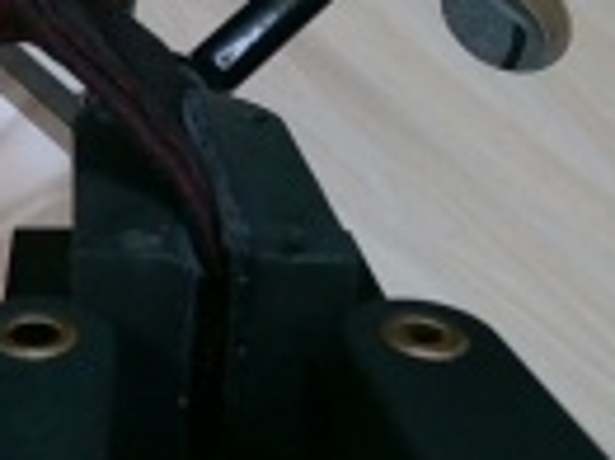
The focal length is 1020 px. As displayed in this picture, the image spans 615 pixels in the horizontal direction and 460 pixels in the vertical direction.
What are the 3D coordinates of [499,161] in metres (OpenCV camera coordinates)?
(0.063, -0.024, 0.369)

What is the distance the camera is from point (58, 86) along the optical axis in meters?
0.308

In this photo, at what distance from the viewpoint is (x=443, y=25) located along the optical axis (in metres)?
0.383

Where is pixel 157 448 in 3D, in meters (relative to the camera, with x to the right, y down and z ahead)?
(-0.013, 0.018, 0.085)

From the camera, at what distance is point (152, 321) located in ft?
0.269

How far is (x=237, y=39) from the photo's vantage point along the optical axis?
13.1cm

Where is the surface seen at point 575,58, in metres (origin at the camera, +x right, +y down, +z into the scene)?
(0.094, -0.063, 0.393)

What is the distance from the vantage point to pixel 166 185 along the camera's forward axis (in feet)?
0.292

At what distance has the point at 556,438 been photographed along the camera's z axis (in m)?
0.069

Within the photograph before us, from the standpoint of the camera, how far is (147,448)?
3.34 inches

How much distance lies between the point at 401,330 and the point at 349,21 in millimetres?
304

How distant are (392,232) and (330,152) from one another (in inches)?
1.29

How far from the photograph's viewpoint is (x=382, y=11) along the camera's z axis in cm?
37.7

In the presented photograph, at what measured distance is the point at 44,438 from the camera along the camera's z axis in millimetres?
63
